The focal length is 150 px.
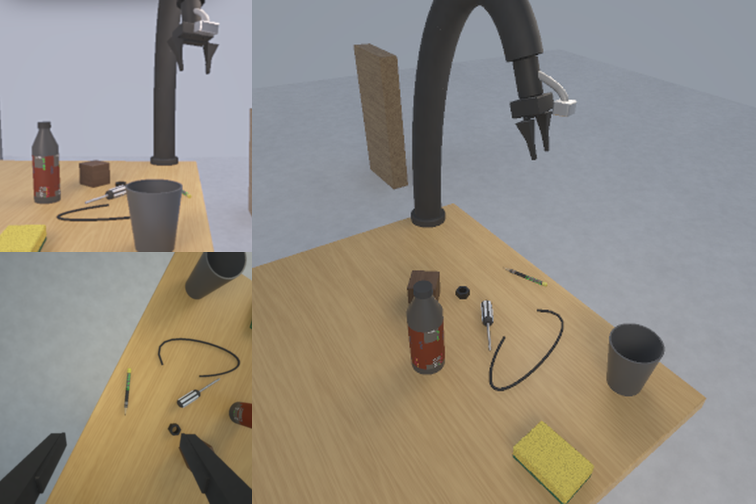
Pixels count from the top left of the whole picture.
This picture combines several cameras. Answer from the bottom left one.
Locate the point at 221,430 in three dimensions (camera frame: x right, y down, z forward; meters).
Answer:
(0.250, 0.137, 0.393)

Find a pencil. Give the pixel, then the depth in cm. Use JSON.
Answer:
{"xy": [127, 389], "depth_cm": 35.3}

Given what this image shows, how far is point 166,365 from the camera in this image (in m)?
0.38

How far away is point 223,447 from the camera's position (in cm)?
39.3

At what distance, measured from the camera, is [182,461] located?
1.239 feet

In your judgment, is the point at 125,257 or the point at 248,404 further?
the point at 125,257

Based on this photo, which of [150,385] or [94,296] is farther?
[94,296]

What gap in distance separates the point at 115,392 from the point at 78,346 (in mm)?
807

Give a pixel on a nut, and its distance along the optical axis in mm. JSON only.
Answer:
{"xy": [177, 430], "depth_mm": 370}

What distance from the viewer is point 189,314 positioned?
1.268ft

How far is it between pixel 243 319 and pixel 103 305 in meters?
0.91

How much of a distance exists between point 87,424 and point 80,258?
1.22 meters

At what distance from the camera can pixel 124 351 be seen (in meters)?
0.36

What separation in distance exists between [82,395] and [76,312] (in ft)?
1.92

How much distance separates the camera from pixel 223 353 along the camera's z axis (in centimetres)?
39.8

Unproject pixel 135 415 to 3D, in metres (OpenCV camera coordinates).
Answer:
(0.022, 0.092, 0.363)

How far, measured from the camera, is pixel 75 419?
1048mm

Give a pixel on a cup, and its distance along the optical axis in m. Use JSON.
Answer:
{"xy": [210, 280], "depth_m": 0.307}

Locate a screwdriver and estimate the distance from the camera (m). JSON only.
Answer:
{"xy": [192, 396], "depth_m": 0.361}

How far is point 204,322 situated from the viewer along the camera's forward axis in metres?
0.39
